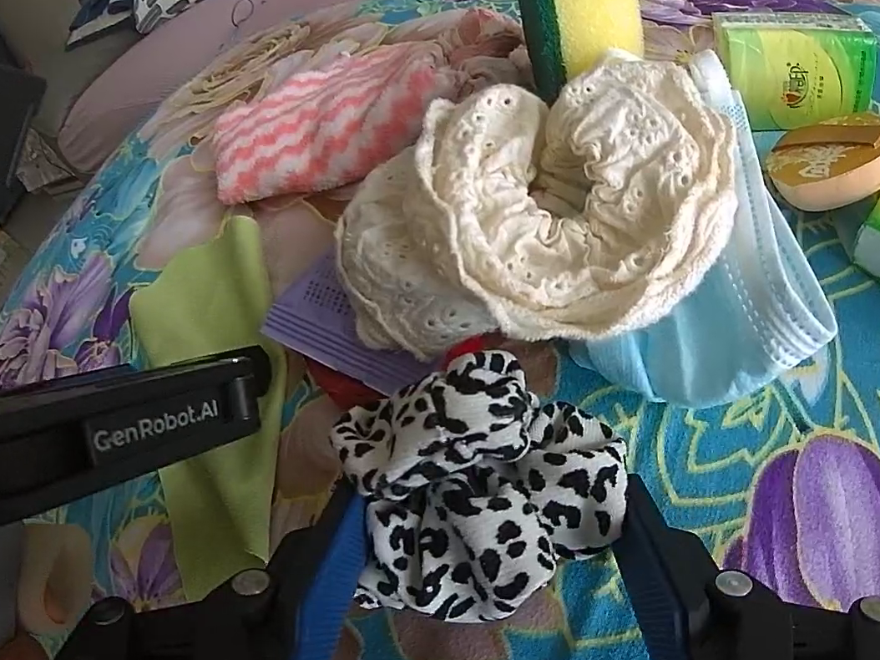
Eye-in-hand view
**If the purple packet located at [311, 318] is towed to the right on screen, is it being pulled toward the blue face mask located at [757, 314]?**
Yes.

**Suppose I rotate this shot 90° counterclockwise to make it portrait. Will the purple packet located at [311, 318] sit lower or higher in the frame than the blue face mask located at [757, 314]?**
Lower.

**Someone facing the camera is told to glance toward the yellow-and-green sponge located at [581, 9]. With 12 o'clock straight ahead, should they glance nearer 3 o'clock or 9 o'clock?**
9 o'clock.

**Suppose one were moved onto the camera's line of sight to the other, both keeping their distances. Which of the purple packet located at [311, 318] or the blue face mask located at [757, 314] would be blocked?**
The purple packet.

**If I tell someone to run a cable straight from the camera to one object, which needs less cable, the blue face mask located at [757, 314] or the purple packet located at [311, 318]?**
The blue face mask.

